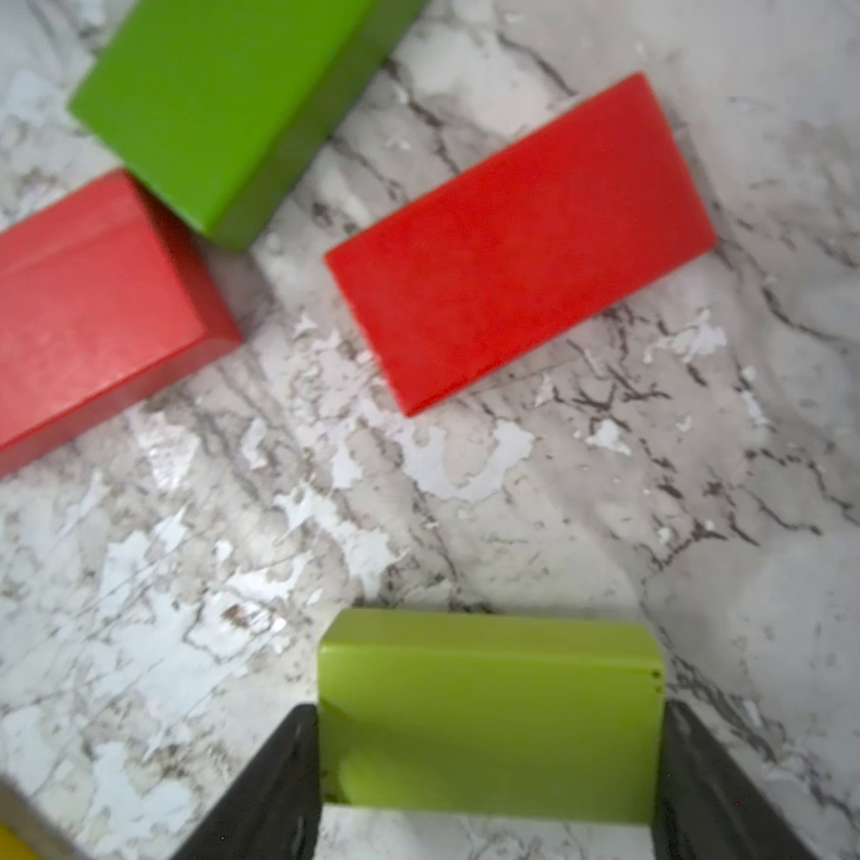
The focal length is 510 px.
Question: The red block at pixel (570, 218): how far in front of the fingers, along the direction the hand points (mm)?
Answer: 30 mm

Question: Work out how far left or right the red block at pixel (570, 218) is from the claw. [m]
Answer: right 0.015 m

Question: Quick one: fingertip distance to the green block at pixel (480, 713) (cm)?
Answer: 1.1 cm

